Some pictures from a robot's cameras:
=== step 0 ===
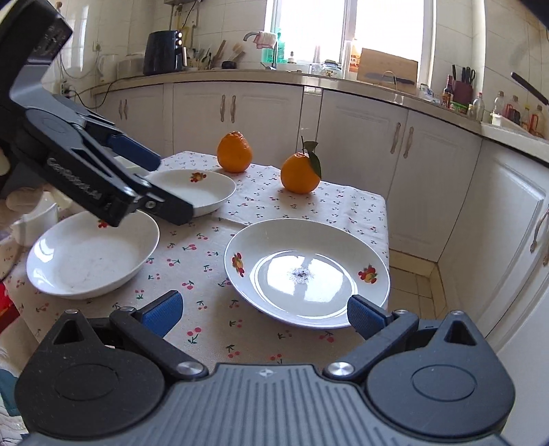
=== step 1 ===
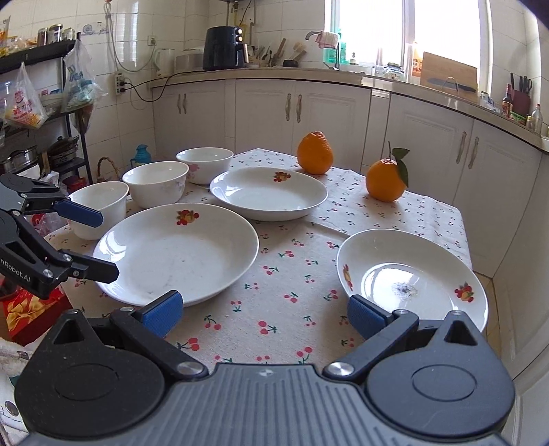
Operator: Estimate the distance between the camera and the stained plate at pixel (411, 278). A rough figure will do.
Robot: Estimated at 10 in.
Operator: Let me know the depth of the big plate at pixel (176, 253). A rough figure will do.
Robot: About 11 in from the camera.
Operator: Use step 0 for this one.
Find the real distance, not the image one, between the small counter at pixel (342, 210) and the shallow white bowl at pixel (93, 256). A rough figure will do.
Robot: That's roughly 17 in.
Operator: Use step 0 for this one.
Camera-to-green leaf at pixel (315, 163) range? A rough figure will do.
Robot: Close to 18 in.
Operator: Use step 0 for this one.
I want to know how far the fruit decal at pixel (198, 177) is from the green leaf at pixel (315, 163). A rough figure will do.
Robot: Best guess: 9 in.
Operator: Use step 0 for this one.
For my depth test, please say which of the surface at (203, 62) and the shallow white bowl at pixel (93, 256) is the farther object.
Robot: the surface at (203, 62)
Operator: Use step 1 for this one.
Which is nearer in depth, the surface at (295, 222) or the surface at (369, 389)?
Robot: The surface at (369, 389), I think.
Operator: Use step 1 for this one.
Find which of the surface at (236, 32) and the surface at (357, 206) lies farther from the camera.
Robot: The surface at (236, 32) is the farther one.
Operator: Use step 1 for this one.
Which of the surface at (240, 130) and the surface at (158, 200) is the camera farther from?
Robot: I'd go with the surface at (240, 130).
